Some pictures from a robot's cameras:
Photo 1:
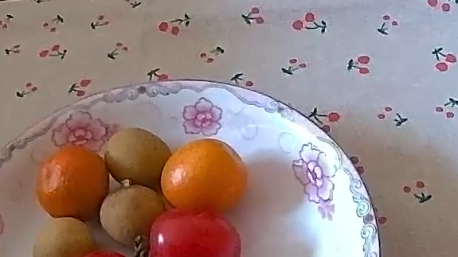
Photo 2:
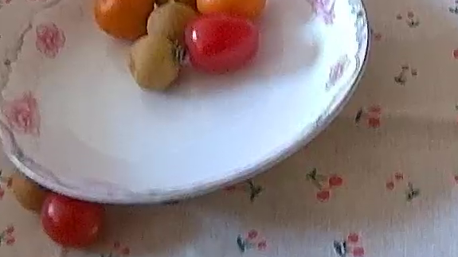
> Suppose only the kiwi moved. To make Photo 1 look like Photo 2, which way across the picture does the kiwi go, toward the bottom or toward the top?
Toward the top.
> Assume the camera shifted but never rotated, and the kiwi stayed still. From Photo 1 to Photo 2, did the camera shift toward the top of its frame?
No.
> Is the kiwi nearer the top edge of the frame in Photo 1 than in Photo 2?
No.
